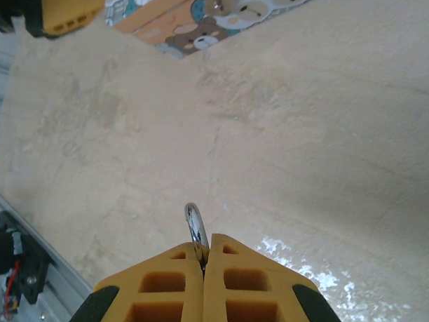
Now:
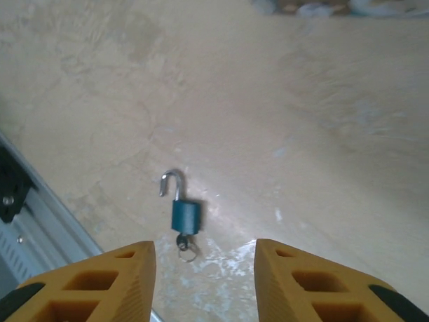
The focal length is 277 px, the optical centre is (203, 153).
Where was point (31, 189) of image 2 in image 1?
[50, 265]
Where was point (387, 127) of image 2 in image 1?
[279, 99]
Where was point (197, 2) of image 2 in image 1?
[138, 70]
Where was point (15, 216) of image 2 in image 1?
[39, 295]
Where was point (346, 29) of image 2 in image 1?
[231, 45]
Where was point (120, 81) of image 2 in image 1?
[100, 146]
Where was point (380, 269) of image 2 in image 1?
[317, 223]
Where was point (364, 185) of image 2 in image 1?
[279, 153]
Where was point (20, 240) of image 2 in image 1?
[42, 317]
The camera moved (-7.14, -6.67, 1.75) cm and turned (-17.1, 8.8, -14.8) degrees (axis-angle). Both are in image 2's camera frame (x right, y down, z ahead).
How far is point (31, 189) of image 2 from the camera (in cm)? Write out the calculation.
In image 1: (50, 265)
Lens distortion: small
Without the rotation = (50, 265) rotated by (17.1, -8.8, 14.8) degrees = (-15, 135)
Shift in y = 135 - 189 = -54 px
Pixels from centre = 135 - 153 = -18 px
Depth = (focal length * move down - pixels from centre * move ahead) / shift = (277 * (-6.67) - (-18) * 1.75) / (-54) = (-1847.59 - (-31.5)) / (-54) = -1816.09 / (-54) = 33.6 cm
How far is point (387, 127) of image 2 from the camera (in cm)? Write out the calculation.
In image 1: (279, 99)
Lens distortion: small
Without the rotation = (279, 99) rotated by (17.1, -8.8, 14.8) degrees = (263, 28)
Shift in x = 263 - 387 = -124 px
Pixels from centre = 263 - 203 = 60 px
Depth = (focal length * move right - pixels from centre * move ahead) / shift = (277 * (-7.14) - 60 * 1.75) / (-124) = (-1977.78 - 105) / (-124) = -2082.78 / (-124) = 16.8 cm
